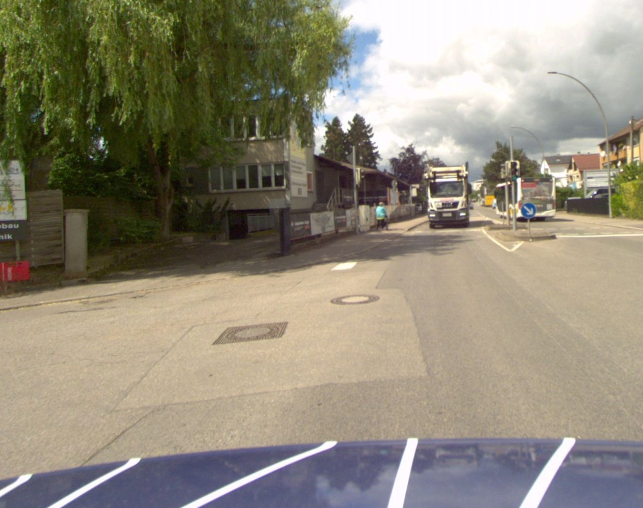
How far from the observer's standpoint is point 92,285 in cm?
1311

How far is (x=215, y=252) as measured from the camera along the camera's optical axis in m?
18.7

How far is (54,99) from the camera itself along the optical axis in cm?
1206

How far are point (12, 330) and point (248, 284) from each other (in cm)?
417

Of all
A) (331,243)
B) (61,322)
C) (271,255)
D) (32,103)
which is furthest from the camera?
(331,243)

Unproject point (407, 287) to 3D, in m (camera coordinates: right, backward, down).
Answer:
(1.77, -9.00, 0.66)

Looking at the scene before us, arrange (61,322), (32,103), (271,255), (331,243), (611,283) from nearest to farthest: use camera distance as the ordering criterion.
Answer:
(611,283), (61,322), (32,103), (271,255), (331,243)

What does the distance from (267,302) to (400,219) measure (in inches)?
1199

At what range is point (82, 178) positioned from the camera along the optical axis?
66.6 feet

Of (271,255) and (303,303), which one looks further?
(271,255)

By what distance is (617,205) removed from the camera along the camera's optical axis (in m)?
25.8

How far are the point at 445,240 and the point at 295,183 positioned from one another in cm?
1379

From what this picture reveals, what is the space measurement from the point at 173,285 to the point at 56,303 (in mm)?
2267

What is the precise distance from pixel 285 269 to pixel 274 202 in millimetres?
17414

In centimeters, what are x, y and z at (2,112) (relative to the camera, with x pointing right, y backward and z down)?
(-704, -1205, -331)

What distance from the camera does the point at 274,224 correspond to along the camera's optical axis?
30048mm

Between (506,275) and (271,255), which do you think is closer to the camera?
(506,275)

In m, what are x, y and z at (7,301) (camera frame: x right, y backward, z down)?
(-6.71, -12.11, 0.95)

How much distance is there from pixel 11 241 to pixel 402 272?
901 cm

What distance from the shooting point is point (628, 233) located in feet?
59.5

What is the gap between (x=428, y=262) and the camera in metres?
12.2

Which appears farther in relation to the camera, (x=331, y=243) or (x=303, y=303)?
(x=331, y=243)

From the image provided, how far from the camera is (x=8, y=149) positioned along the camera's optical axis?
39.7ft
